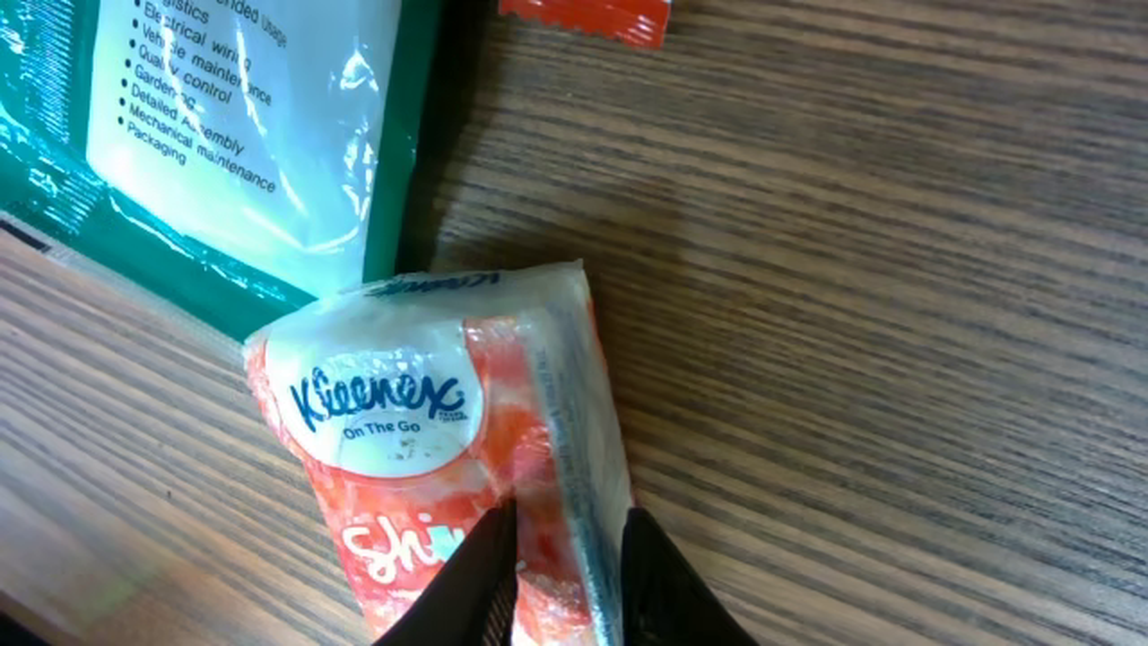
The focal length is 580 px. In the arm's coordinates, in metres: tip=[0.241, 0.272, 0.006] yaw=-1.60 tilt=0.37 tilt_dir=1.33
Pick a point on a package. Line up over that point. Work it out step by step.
Package: at (208, 117)
Going straight down, the gripper lands at: (567, 535)
Offset right in the image ≈ -0.066 m
Offset up in the image ≈ 0.064 m
Image right, in the arm's axes = (cos(yaw), sin(yaw)) = (cos(-1.60), sin(-1.60)) = (-0.029, -1.000)
Image up, in the arm's axes = (-sin(yaw), cos(yaw)) = (1.000, -0.029)
Move = offset right × image right + offset up × image up = -0.066 × (-0.029, -1.000) + 0.064 × (1.000, -0.029) = (0.066, 0.064) m
New position = tip + move = (0.241, 0.272) + (0.066, 0.064) = (0.307, 0.336) m
Length of the move = √(0.066² + 0.064²) = 0.092 m
Lined up already (within 0.02 m)? 0.092 ≥ 0.02, so no
